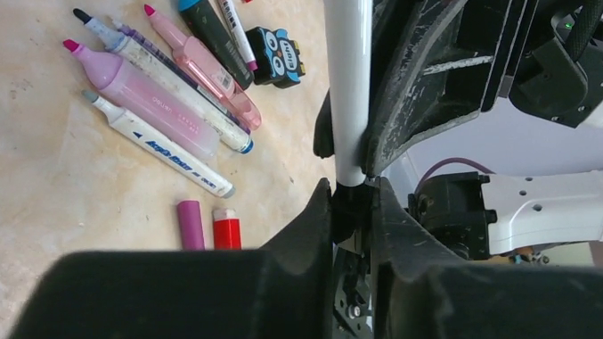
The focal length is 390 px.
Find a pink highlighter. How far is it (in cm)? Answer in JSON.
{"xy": [195, 60], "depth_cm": 26.1}
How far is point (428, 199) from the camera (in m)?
0.391
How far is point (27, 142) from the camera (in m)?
0.168
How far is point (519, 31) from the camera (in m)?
0.155
